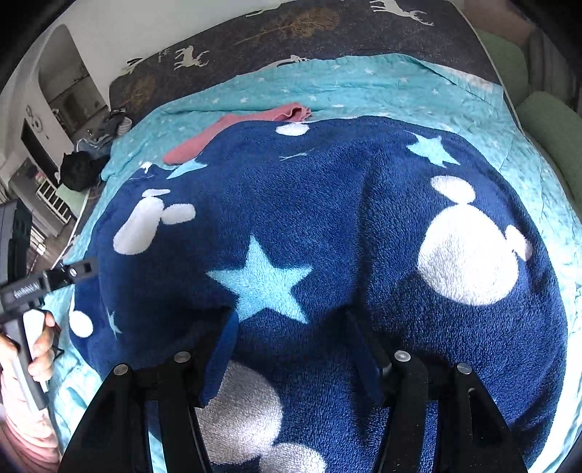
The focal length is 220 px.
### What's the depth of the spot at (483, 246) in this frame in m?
~0.086 meters

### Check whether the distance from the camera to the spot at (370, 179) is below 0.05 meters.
no

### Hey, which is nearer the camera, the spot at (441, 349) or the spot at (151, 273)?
the spot at (441, 349)

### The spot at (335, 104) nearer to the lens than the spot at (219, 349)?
no

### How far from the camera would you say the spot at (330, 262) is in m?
~0.112 meters

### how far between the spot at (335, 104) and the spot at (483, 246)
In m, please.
~0.475 meters

